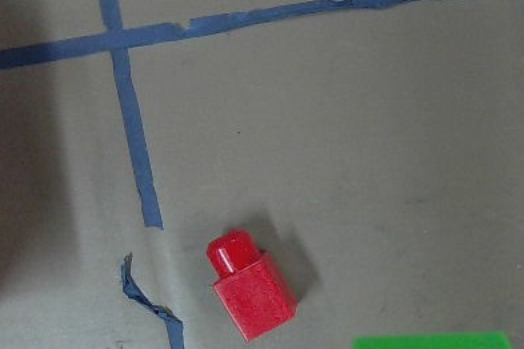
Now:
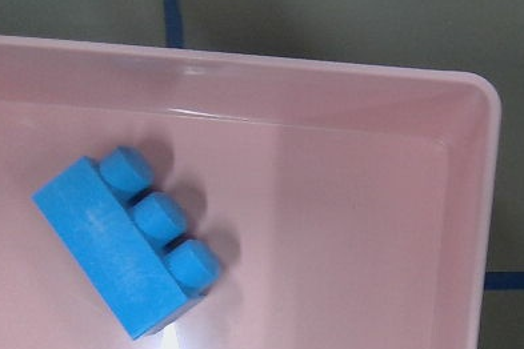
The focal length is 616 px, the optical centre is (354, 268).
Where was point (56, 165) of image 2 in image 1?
out of view
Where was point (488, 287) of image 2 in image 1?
[1, 65]
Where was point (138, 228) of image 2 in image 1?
out of view
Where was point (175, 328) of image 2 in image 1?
out of view
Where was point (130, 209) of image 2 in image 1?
out of view
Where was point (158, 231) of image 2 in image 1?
out of view
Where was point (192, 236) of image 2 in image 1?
out of view
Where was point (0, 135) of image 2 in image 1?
out of view
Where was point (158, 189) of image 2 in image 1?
out of view
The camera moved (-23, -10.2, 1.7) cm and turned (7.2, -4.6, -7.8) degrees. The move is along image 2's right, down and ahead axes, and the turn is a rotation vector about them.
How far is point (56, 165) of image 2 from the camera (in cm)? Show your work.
Match in image 1: out of view, so can't triangulate
Depth by eye ≈ 36.0 cm
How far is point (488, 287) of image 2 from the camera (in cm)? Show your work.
Match in image 1: (1, 65)
Lens distortion: small
With the camera's turn undone = (1, 65) rotated by (-7.2, 4.6, 7.8) degrees = (98, 115)
Parallax in x = 98 - 488 = -390 px
Pixels from centre = 98 - 354 = -256 px
Depth = (focal length · move right - pixels from centre · move ahead) / parallax = (616 · (-23) - (-256) · 1.7) / (-390) = (-14168 - (-435.2)) / (-390) = -13732.8 / (-390) = 35.2 cm
